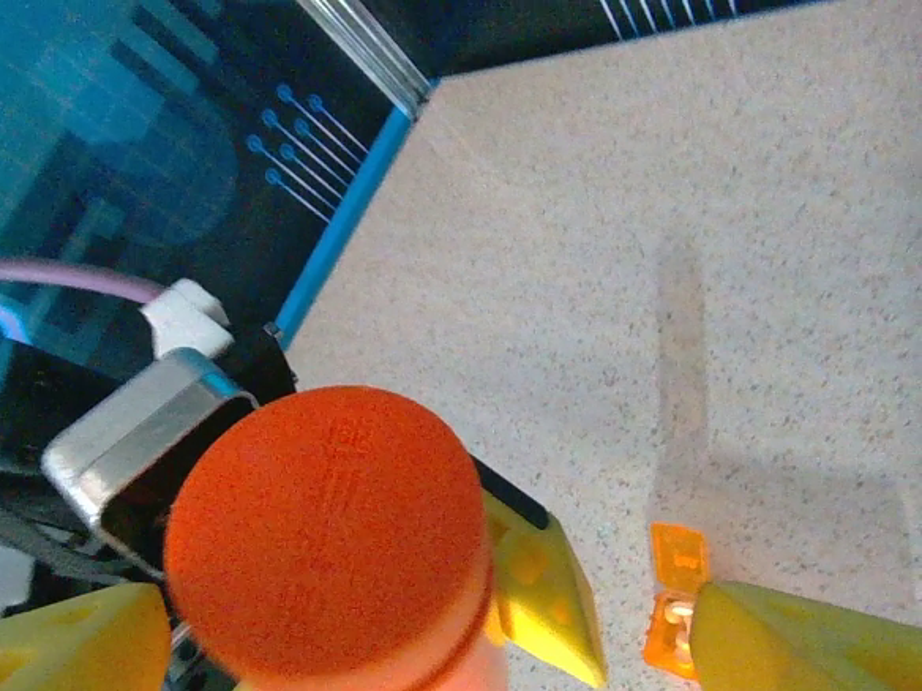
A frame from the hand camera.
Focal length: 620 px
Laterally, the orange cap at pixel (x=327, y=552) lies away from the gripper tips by 1.4 centimeters left.
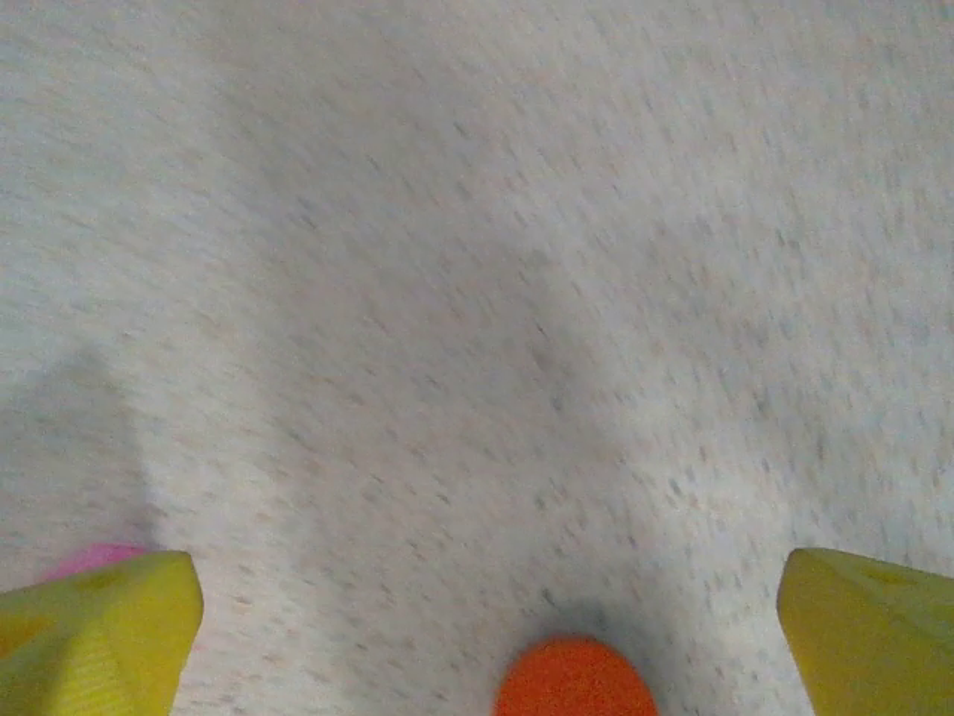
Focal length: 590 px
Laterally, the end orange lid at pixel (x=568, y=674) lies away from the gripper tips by 2.7 centimeters right.
